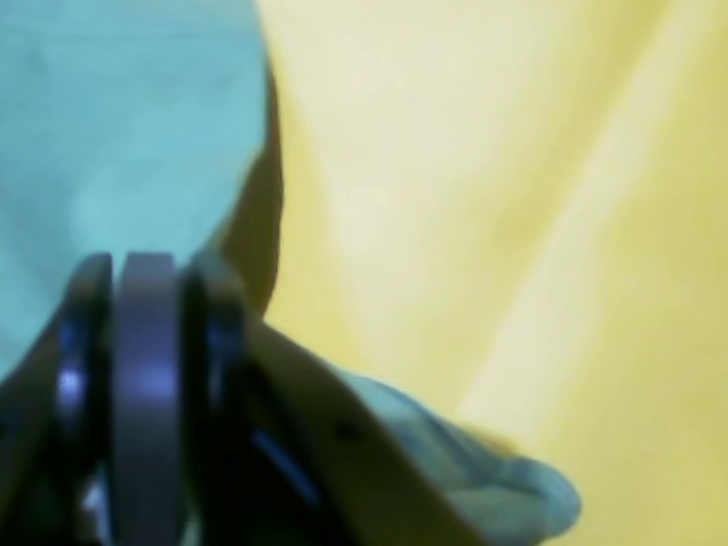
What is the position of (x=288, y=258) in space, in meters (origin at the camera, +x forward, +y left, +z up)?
(0.177, 0.017, 0.003)

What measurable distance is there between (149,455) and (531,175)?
12.5cm

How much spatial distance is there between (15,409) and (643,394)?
0.144 m

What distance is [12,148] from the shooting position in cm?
15.7

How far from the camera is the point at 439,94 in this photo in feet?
0.618

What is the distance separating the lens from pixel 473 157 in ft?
0.618

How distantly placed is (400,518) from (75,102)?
0.410 ft

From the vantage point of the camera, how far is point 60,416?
81mm

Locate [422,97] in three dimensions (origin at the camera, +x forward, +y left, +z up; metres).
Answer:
(0.188, -0.011, 0.037)

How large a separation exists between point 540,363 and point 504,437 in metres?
0.018

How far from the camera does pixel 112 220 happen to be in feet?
0.512

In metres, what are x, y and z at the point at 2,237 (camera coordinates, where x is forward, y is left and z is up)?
(0.152, 0.071, 0.007)

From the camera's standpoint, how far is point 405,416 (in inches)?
6.97

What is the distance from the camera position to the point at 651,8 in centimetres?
20.1

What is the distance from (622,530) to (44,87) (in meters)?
0.152

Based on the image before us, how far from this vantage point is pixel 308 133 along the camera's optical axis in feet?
0.594

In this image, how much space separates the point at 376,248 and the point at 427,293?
14 mm

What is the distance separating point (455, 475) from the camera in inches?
6.99
